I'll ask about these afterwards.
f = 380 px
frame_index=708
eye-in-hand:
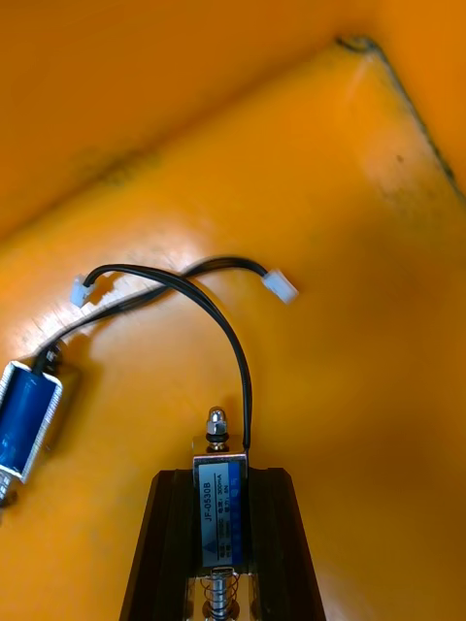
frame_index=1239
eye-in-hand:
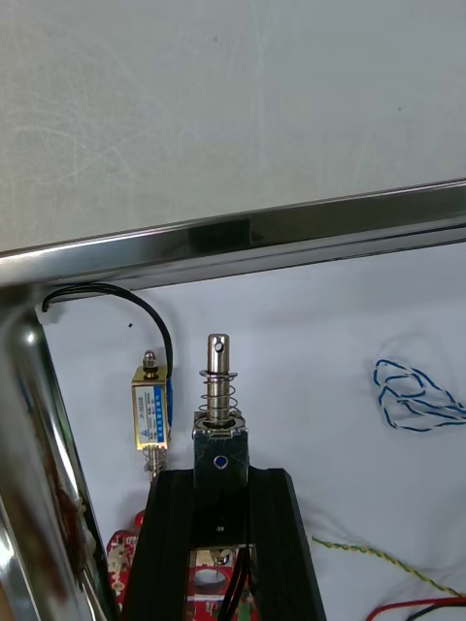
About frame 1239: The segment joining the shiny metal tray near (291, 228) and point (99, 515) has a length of 6.2 inches.
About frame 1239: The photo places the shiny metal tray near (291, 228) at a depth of 4.7 inches.
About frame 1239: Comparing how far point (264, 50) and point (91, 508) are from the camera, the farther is point (91, 508).
